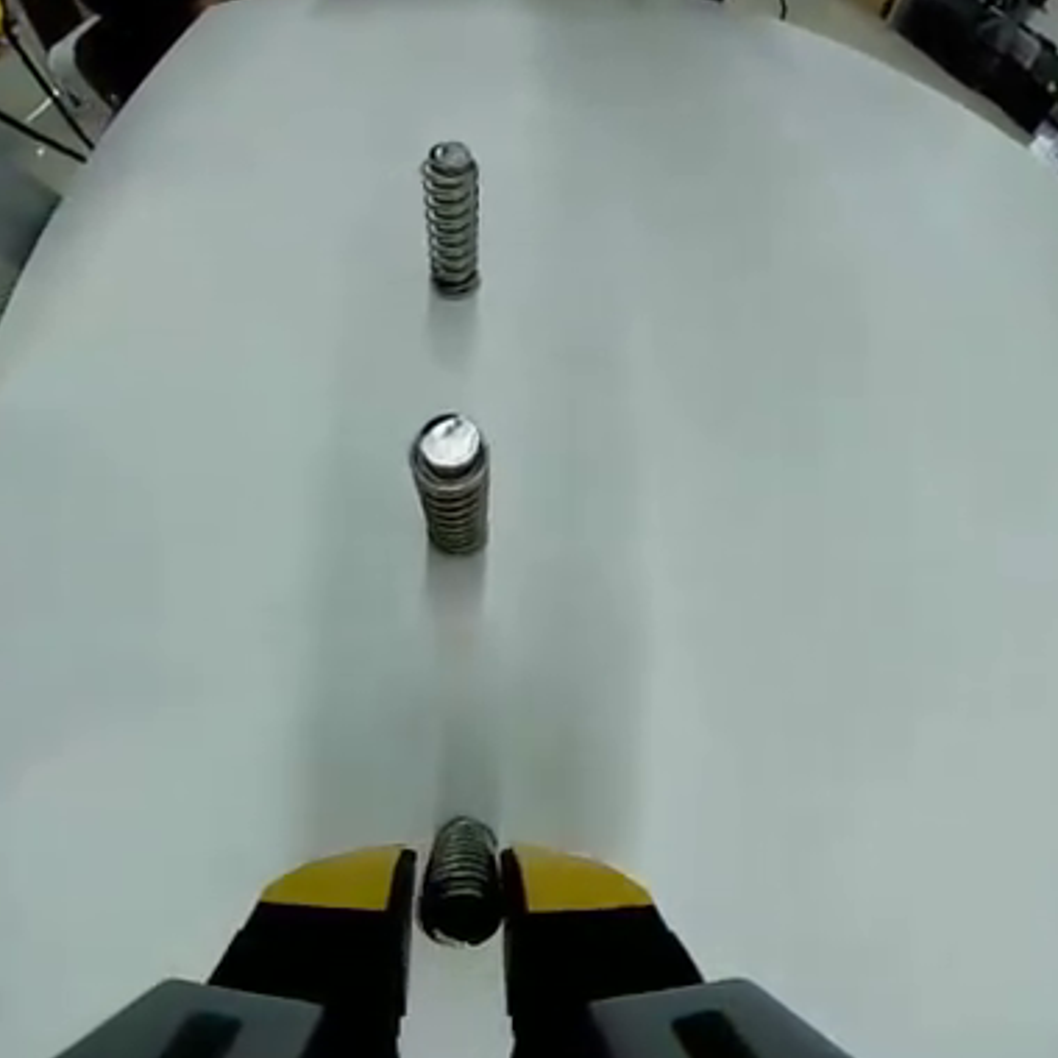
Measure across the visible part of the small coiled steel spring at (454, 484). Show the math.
True span ≈ 1.4 cm
Endpoints: (416, 484), (488, 484)
Apparent span = 488 - 416 = 72 px
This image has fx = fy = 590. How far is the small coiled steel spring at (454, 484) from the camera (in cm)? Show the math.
Depth = focal length · true span / apparent span = 590 · 1.4 / 72 = 11.5 cm
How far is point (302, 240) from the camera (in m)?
0.190
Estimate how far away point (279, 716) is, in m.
0.156
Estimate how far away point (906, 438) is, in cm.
16.7
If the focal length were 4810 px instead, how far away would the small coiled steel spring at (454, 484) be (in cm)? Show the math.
Depth = focal length · true span / apparent span = 4810 · 1.4 / 72 = 93.5 cm
